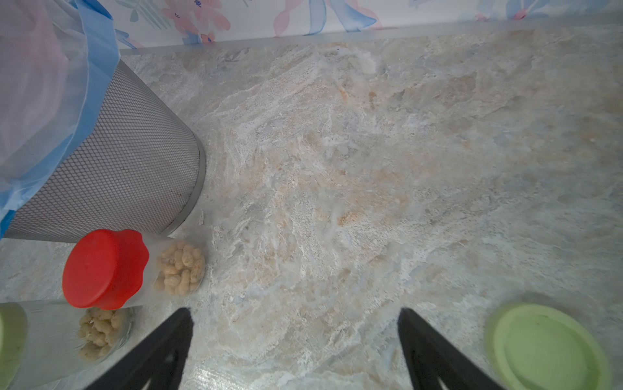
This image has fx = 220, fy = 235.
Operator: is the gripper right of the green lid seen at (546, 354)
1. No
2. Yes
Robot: 1
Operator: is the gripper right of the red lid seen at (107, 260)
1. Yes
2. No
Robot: 1
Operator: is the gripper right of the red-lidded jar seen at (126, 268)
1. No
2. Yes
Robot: 2
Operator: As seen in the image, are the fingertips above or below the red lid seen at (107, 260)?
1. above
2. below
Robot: 2
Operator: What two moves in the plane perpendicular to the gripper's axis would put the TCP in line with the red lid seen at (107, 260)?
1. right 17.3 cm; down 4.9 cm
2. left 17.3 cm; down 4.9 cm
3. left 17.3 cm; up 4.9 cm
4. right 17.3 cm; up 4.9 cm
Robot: 2
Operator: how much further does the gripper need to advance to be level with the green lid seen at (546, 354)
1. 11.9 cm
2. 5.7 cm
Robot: 2
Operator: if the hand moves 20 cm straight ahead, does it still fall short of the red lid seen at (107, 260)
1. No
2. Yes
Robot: 1
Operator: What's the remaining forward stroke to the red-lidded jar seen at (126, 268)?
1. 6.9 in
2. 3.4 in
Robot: 2
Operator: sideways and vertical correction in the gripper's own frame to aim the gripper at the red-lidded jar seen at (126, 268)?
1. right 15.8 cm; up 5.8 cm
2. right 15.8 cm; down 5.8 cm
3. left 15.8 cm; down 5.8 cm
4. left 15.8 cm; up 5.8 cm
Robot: 3
